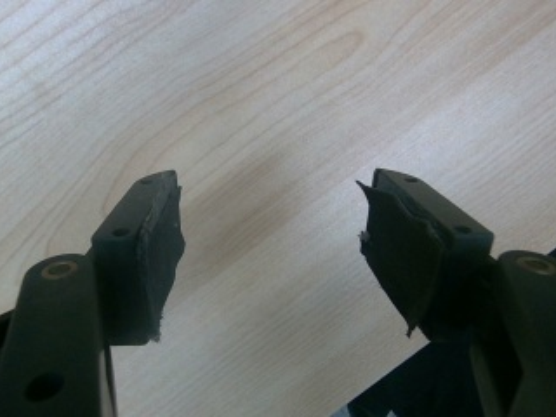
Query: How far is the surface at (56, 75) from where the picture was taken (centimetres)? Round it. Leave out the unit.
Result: 14
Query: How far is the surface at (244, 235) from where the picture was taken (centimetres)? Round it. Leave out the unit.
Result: 16
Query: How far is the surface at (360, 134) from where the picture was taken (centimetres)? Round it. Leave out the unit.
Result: 16
